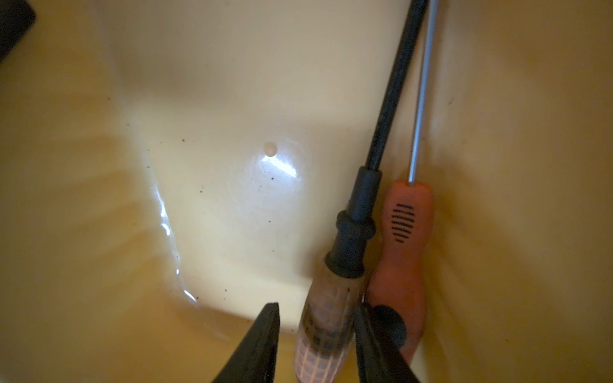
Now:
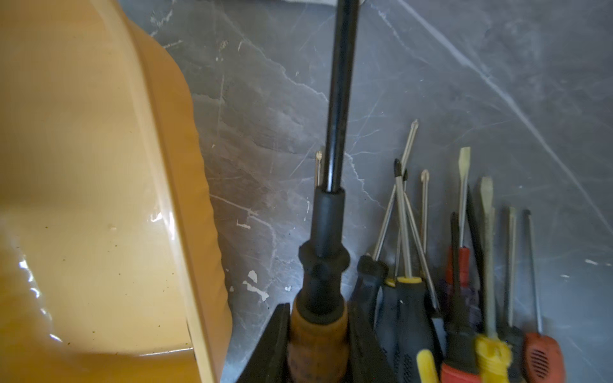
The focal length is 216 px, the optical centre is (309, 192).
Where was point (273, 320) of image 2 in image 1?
on the gripper
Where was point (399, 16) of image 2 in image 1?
out of view
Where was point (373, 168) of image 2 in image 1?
out of view
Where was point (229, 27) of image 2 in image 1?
out of view
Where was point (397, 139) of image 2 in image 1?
out of view
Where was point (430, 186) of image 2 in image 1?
out of view
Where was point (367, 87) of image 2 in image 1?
out of view
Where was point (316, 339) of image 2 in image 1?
on the gripper
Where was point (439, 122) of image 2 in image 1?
out of view
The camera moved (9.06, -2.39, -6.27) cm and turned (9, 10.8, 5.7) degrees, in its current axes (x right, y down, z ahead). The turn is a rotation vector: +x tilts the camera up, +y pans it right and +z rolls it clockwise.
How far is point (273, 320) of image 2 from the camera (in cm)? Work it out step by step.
Match in image 1: it moves with the camera, so can't triangulate
Depth ~ 7.0 cm
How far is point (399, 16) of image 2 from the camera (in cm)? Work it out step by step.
Match in image 1: out of view, so can't triangulate
Depth ~ 16.6 cm
